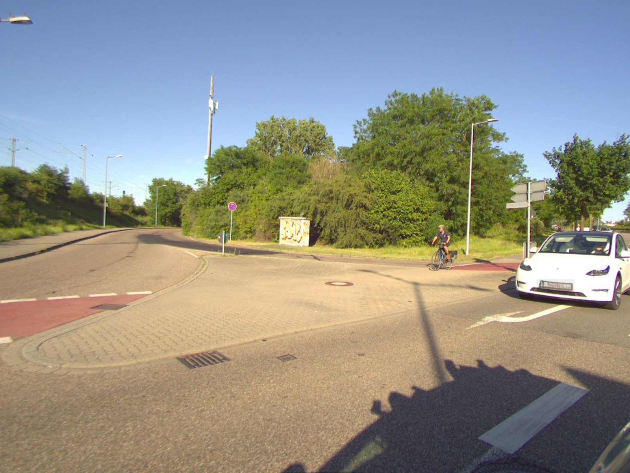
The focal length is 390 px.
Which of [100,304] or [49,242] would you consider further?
[49,242]

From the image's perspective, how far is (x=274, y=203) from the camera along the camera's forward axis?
31106 millimetres

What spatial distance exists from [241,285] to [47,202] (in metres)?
43.8

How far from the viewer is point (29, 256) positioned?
14.0m

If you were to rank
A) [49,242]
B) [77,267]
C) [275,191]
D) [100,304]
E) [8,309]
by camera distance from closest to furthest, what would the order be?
[8,309]
[100,304]
[77,267]
[49,242]
[275,191]

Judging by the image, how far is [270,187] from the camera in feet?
118

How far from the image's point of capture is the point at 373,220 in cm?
2671

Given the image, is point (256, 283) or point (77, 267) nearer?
point (256, 283)

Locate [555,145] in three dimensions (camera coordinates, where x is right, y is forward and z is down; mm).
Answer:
(16844, 26849, -6130)

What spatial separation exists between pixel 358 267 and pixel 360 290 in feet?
17.8

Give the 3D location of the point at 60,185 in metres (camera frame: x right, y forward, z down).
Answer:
(-32.73, 51.13, -6.39)

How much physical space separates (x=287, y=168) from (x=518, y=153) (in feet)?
73.6

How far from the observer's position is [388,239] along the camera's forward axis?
1123 inches

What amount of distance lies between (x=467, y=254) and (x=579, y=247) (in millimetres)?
15350

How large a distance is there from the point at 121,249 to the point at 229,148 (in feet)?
86.4

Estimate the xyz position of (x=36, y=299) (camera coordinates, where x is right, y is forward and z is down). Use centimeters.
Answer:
(-506, 727, 111)

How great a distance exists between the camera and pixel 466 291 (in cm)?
973

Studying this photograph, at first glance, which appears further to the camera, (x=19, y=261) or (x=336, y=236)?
(x=336, y=236)

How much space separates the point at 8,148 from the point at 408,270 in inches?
3199

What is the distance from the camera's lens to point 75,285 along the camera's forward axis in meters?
8.95

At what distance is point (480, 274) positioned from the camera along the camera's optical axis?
1347 cm

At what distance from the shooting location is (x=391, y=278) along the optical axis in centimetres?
1199

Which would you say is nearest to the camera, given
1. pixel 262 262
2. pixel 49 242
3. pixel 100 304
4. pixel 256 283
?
pixel 100 304
